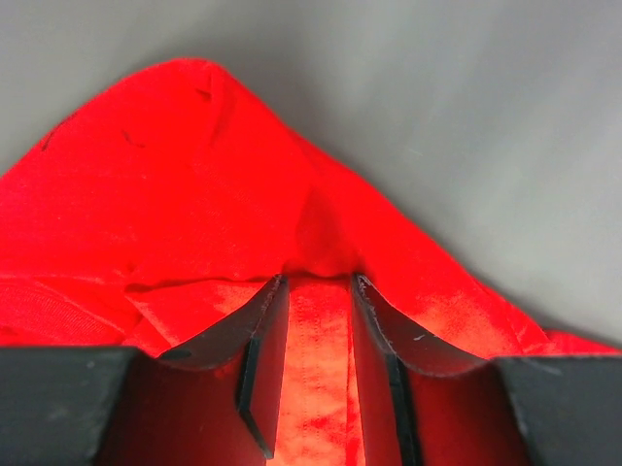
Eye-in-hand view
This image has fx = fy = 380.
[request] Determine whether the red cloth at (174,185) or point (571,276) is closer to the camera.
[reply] The red cloth at (174,185) is the nearer one.
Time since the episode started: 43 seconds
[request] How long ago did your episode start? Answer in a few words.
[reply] 43 seconds ago
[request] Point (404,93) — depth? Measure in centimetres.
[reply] Roughly 12.6 cm from the viewpoint.
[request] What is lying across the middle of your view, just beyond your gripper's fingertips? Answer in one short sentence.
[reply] It is a crumpled red cloth.
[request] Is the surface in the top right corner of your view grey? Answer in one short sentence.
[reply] Yes, the surface there is grey.
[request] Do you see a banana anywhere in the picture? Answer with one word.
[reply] No
